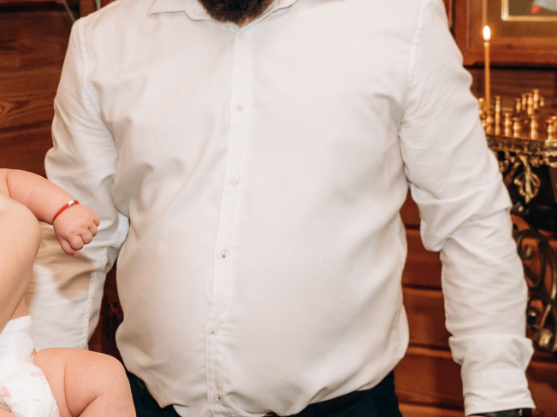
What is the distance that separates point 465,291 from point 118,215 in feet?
2.15

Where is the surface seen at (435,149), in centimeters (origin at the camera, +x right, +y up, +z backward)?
(26, 10, -211)

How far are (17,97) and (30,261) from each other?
1884 millimetres

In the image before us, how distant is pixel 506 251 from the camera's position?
2154 millimetres

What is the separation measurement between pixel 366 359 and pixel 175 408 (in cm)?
34

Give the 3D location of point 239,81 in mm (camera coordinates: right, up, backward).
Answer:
(-68, 221, -2114)

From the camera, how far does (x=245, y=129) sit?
6.89ft

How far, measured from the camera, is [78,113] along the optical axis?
2247mm

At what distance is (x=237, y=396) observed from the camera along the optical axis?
81.1 inches

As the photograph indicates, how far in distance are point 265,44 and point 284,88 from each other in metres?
0.09

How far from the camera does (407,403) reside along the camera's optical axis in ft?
11.8

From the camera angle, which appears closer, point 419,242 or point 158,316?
point 158,316

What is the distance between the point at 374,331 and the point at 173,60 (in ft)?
1.93

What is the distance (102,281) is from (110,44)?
45 centimetres

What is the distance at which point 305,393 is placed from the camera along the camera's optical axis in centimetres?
206

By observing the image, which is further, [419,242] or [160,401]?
[419,242]

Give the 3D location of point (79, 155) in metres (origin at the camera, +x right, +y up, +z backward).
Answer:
(-0.37, 0.10, -2.25)

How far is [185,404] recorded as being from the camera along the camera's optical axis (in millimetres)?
2101

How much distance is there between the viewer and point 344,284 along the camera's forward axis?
2068 millimetres

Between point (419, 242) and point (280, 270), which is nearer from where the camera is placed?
point (280, 270)

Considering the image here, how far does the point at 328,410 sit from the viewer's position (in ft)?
6.90
